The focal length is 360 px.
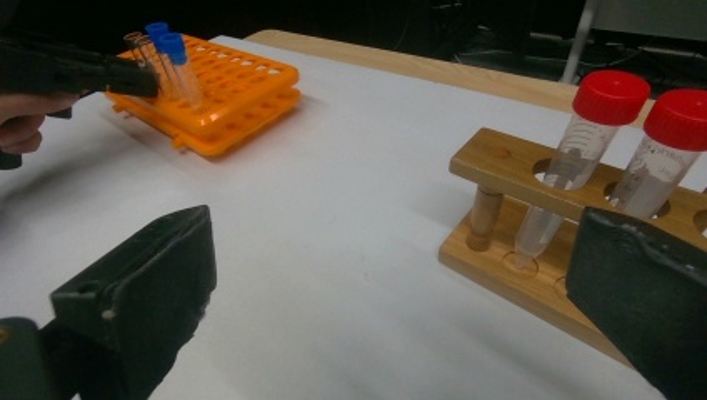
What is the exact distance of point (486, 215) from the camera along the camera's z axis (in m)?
0.20

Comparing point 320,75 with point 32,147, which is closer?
point 32,147

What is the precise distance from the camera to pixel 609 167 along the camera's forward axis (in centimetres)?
16.1

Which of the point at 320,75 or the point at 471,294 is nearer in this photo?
the point at 471,294

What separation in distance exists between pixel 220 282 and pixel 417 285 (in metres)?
0.13

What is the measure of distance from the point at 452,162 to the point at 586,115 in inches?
2.37

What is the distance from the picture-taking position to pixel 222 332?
0.21m

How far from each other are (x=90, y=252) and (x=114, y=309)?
274 millimetres

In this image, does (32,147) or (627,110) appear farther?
(32,147)

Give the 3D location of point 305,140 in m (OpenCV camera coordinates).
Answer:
(-0.046, -0.057, 0.354)

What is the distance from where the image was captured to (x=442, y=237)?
0.25m

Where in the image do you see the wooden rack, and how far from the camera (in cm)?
(501, 257), 21.5 cm

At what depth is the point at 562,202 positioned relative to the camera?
0.15 meters

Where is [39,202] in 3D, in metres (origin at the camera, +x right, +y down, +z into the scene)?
(-0.284, 0.003, 0.325)

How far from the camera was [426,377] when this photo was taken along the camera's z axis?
185 millimetres

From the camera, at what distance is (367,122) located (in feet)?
1.20

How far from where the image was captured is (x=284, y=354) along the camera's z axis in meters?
0.20

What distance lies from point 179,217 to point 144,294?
21 millimetres
